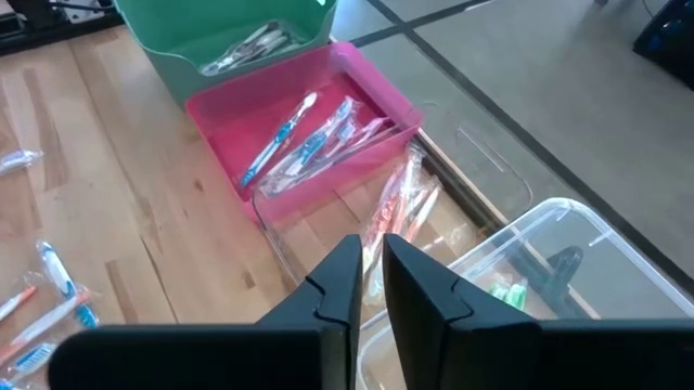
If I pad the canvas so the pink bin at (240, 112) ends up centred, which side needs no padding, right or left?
right
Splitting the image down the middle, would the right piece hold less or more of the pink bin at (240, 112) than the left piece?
less
